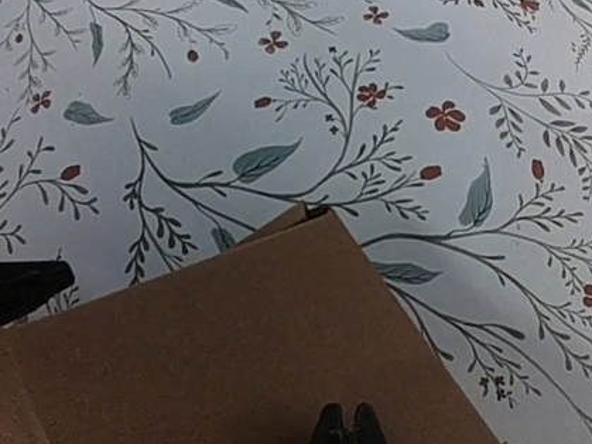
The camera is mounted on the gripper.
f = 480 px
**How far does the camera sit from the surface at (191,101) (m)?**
approx. 0.223m

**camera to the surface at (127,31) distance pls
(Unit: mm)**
approx. 245mm

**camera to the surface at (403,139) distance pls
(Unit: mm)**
approx. 205mm

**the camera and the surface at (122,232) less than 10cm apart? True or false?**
false

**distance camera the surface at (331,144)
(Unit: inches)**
approx. 8.2in

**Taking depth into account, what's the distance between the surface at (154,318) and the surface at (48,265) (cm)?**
approx. 6.9cm

